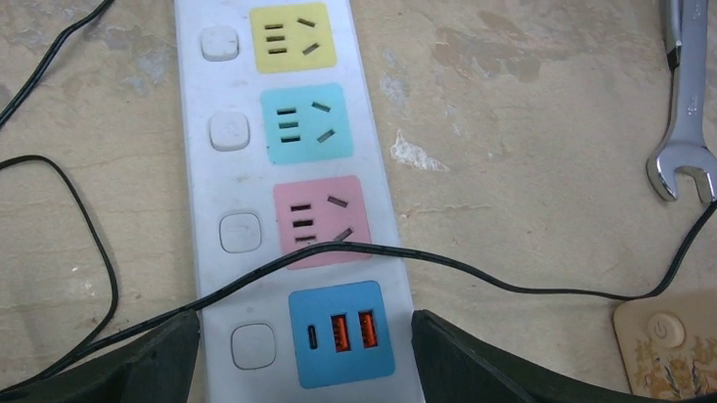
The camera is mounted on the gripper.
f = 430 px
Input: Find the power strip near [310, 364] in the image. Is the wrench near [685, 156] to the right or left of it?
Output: Right
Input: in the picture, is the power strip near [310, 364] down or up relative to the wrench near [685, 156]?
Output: Down
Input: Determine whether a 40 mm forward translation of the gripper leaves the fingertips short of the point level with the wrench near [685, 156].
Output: Yes
